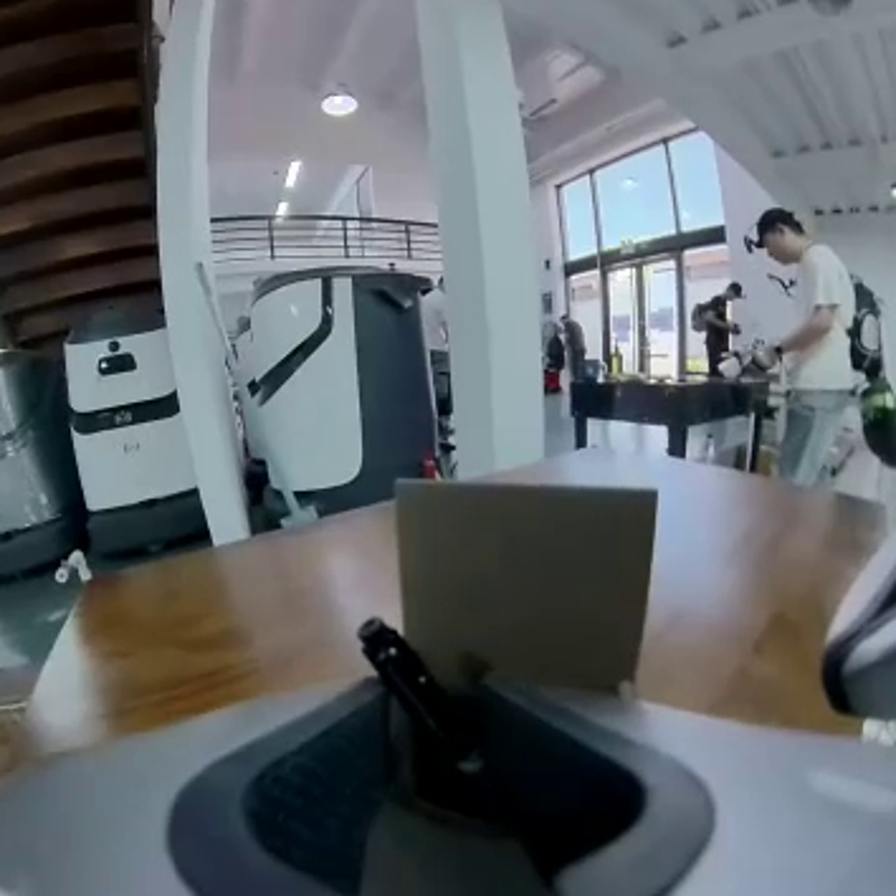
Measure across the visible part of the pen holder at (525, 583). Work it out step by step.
True size ≈ 8.1 cm
Opposite edges: (400, 581), (648, 589)
Size in the image = √((648 − 400)² + (589 − 581)²) = 248 px
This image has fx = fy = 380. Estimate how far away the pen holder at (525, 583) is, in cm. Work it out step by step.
Distance from the camera = focal length × true size / size in the image = 380 × 8.1 / 248 = 12.4 cm
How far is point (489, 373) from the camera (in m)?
1.090
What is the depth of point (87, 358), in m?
1.247
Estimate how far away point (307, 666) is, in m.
0.264
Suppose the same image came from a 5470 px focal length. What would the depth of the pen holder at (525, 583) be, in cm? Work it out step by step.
Distance from the camera = focal length × true size / size in the image = 5470 × 8.1 / 248 = 178.7 cm
